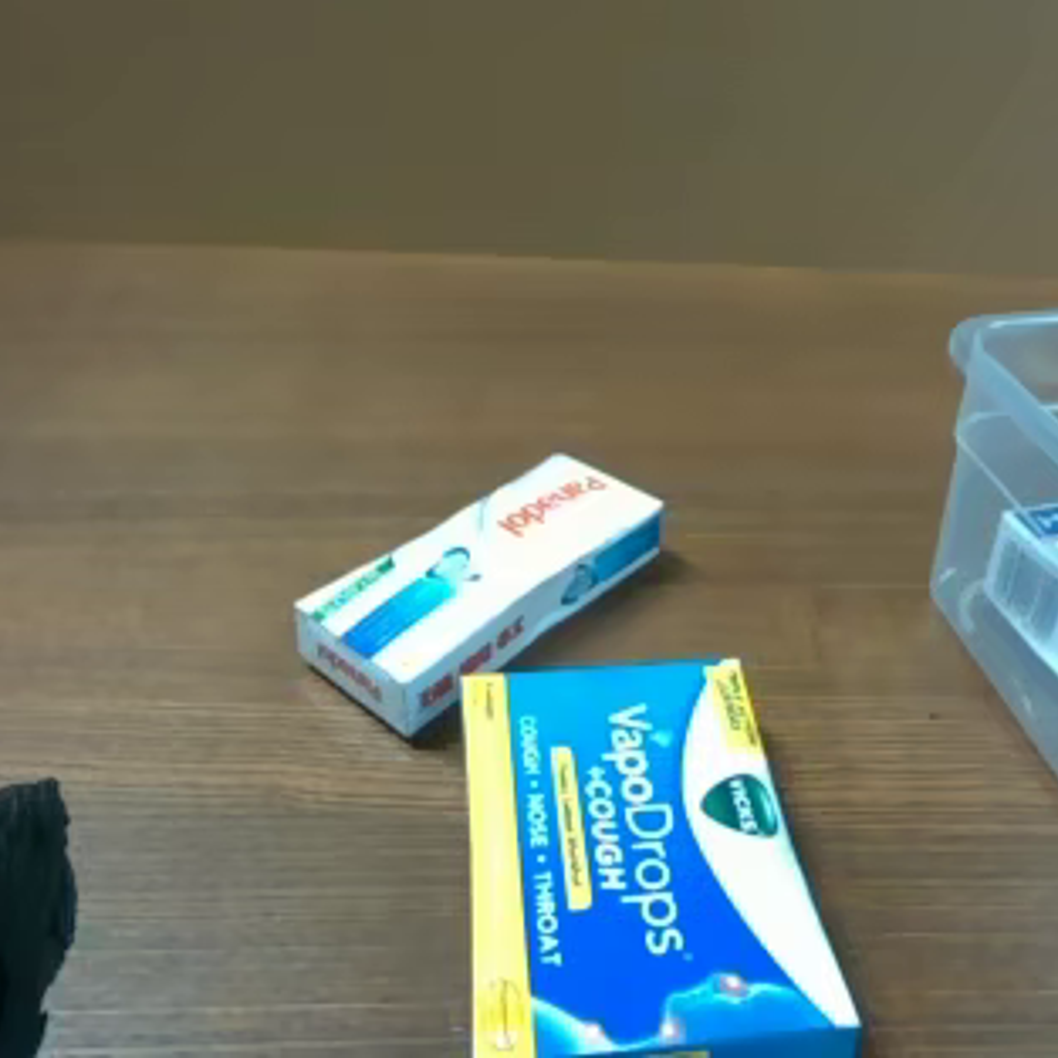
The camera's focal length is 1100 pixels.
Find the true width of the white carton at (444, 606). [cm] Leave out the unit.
4.7
